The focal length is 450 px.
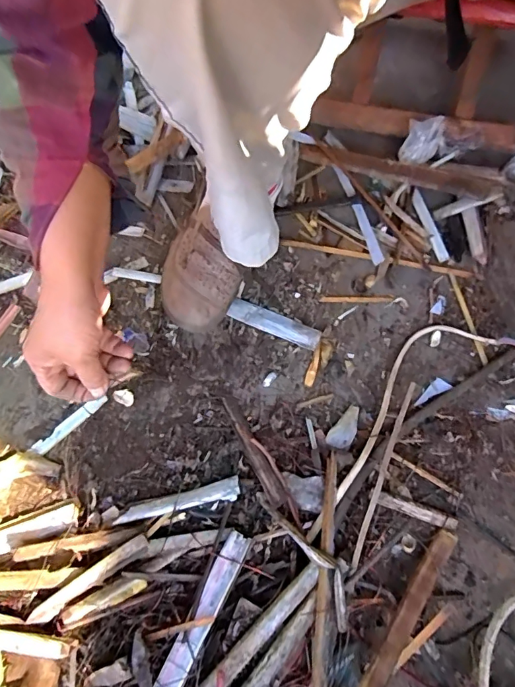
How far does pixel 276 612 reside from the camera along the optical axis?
39.3cm

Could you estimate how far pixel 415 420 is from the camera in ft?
1.53

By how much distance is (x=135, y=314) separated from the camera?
0.53 meters

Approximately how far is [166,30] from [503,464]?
469 millimetres

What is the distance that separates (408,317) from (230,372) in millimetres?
214

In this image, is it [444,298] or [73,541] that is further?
[444,298]

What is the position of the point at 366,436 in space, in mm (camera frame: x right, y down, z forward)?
(116, 99, 474)

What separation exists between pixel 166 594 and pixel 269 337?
0.28m

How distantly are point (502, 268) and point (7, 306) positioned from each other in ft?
1.94

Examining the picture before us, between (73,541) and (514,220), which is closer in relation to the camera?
(73,541)

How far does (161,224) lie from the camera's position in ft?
1.91

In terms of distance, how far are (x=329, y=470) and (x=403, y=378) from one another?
0.13 m

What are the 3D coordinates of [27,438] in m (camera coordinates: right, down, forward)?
(-0.256, 0.106, 0.498)

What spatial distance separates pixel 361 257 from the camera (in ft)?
1.79

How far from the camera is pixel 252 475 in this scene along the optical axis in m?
0.47

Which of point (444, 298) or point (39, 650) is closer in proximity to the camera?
point (39, 650)

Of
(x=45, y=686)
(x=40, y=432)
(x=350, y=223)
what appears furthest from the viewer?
(x=350, y=223)

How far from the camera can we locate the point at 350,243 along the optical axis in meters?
0.55

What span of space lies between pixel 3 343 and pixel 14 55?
0.34 metres

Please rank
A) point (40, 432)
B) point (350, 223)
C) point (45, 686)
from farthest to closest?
1. point (350, 223)
2. point (40, 432)
3. point (45, 686)

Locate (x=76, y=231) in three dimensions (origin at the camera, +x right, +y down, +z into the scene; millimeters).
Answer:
(-140, -86, 345)

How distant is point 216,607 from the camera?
40.0cm

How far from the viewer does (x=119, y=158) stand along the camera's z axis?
367 mm
